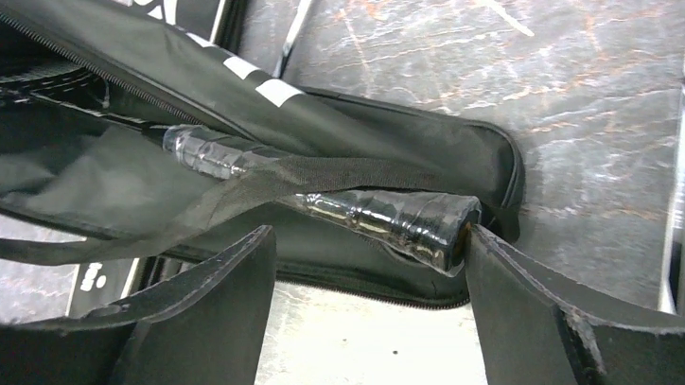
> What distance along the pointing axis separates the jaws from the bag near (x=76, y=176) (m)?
0.134
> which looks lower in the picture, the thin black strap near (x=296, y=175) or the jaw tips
The jaw tips
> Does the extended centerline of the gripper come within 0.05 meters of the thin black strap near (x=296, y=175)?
Yes
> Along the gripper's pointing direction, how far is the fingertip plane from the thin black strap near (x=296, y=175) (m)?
0.041
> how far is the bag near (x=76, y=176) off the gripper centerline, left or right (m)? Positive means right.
-0.241
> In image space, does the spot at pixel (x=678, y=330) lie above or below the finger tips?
Below
